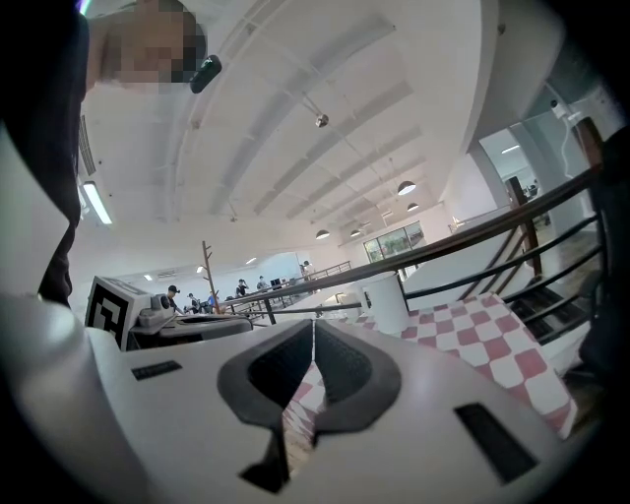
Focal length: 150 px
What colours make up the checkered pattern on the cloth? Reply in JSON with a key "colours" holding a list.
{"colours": ["pinkish red", "white"]}

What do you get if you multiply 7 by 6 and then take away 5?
You get 37.

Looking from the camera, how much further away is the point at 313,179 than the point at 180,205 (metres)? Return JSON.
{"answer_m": 1.43}

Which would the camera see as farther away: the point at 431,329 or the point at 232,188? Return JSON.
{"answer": "point at 232,188"}

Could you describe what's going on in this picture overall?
A fisheye view from a gripper looks across a bright, open indoor space with a high white ceiling and hanging lamps. Dark railings cross the middle, with a checkered cloth and a white cup-like container in front of them, and several people are visible in the distance. Someone with a blurred face is at the upper left.

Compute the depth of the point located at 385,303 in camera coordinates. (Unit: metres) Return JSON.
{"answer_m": 0.54}

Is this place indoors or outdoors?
It is indoors, in a large, open room.

